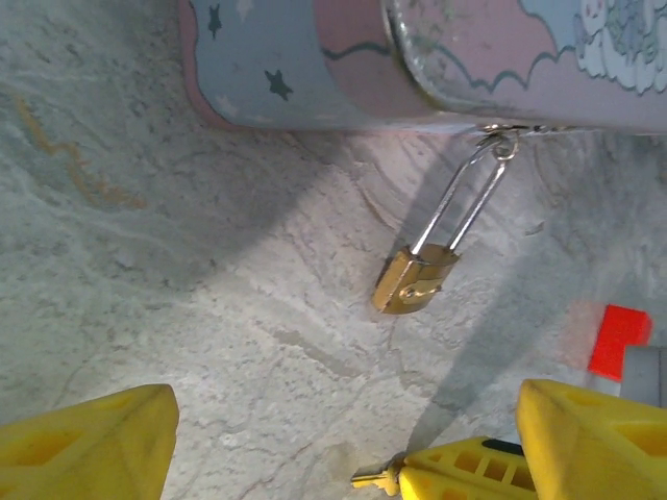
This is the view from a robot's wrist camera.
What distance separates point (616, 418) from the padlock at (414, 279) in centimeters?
approximately 8.3 centimetres
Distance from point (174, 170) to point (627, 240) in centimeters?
approximately 40.1 centimetres
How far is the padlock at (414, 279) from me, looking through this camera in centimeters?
approximately 14.8 centimetres
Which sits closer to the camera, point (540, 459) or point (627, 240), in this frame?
point (540, 459)
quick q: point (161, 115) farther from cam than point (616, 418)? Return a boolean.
true
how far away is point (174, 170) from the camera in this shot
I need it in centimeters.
approximately 10.7 centimetres
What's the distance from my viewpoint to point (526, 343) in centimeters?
approximately 26.0 centimetres
